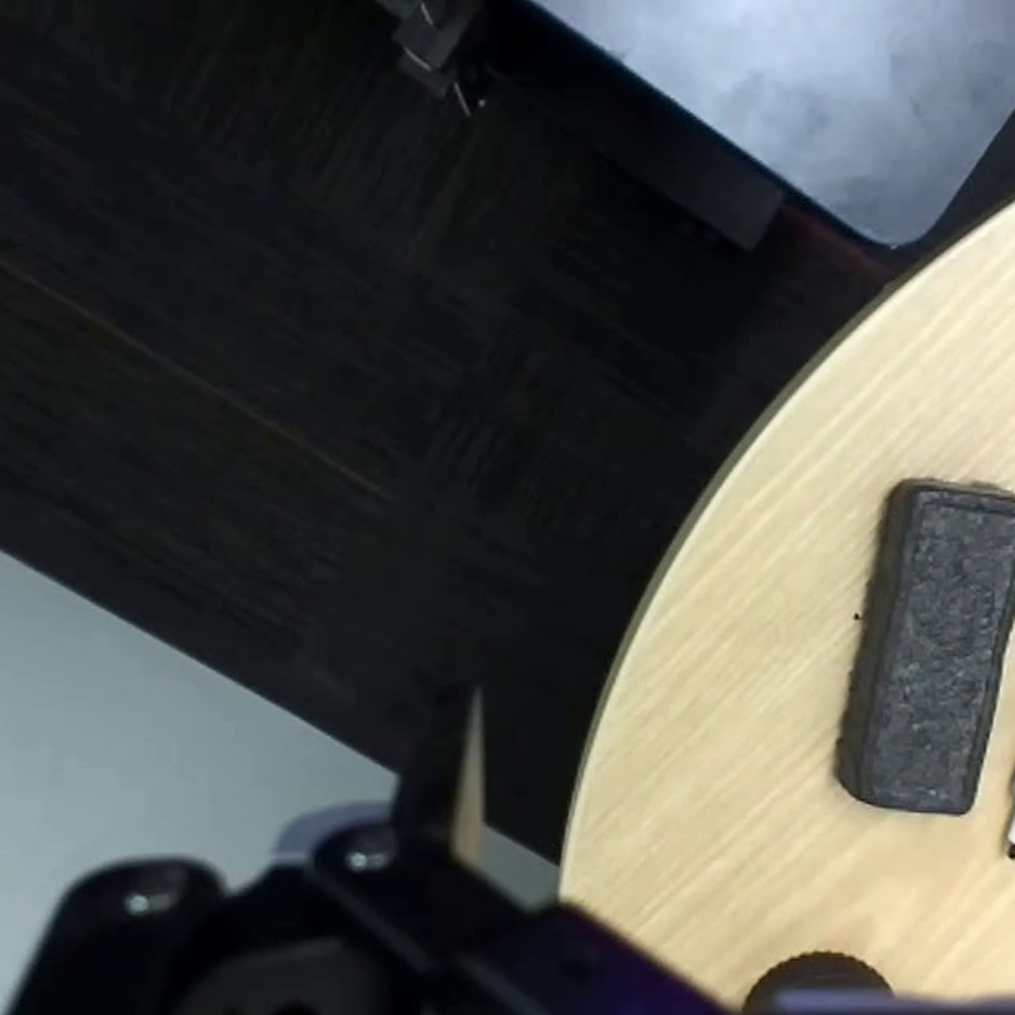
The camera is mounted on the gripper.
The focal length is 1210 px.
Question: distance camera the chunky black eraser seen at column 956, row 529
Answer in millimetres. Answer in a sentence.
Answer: Measured from the camera, the chunky black eraser seen at column 956, row 529 is 439 mm away.

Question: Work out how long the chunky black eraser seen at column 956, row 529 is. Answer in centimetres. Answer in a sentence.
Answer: The span of the chunky black eraser seen at column 956, row 529 along its longest direction is 12.5 cm.

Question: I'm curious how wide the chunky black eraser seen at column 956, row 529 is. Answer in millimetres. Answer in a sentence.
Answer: The width of the chunky black eraser seen at column 956, row 529 is 52 mm.

